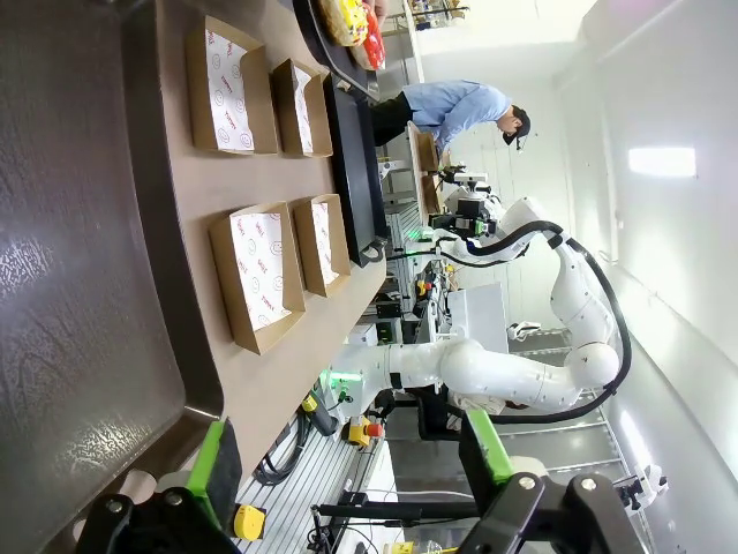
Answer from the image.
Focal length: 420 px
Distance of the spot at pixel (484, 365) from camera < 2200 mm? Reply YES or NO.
YES.
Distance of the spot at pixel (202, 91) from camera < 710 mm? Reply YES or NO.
YES.
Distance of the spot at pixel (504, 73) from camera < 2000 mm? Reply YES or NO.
NO.
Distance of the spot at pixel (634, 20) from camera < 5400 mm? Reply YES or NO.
YES.
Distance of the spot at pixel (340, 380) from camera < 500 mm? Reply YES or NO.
NO.
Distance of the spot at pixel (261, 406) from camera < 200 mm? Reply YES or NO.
NO.
